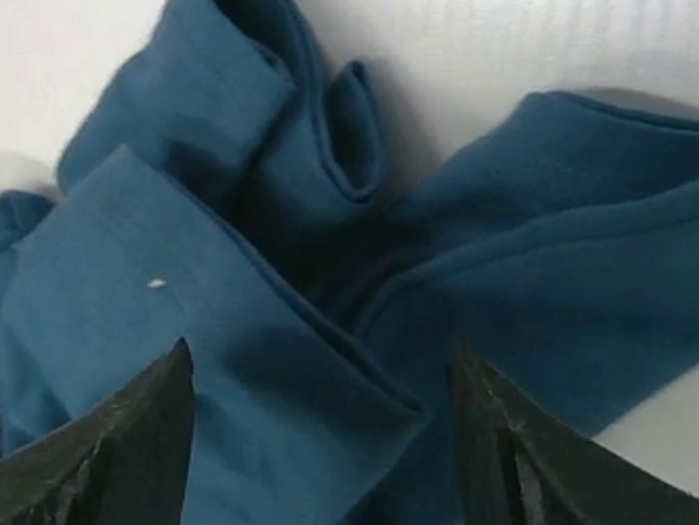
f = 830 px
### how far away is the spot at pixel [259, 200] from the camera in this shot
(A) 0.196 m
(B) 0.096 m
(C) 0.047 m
(A)

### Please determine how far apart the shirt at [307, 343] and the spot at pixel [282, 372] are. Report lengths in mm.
8 mm.

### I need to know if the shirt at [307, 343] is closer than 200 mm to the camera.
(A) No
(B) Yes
(B)

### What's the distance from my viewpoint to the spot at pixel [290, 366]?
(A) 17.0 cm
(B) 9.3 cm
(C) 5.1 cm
(A)

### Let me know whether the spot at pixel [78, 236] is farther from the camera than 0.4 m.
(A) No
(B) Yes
(A)

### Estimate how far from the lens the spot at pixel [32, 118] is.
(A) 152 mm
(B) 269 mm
(B)

